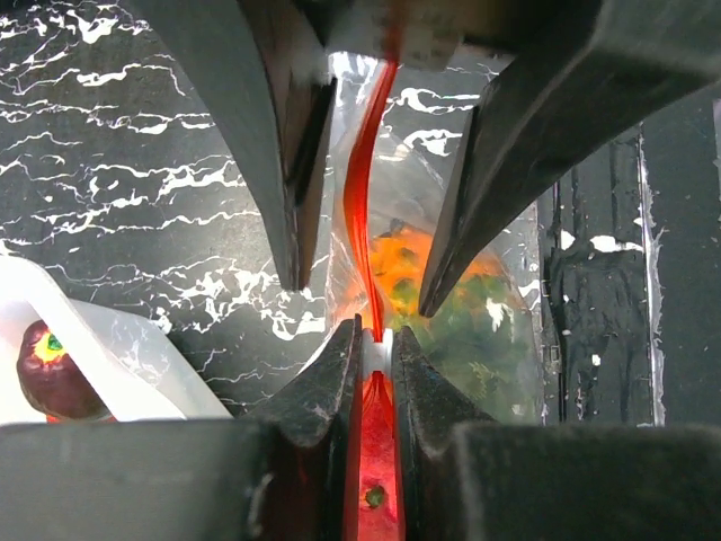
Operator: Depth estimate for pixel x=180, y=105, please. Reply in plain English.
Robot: About 18.0 inches from the camera.
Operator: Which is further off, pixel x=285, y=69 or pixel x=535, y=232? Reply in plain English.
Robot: My answer is pixel x=535, y=232.
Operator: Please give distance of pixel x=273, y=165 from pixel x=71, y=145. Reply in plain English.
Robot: Best guess: 17.7 inches.
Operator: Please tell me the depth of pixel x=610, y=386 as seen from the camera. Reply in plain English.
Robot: 13.8 inches.
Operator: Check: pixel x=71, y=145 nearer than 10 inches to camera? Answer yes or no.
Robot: no
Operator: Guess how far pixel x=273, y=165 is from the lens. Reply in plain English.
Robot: 4.5 inches, roughly.
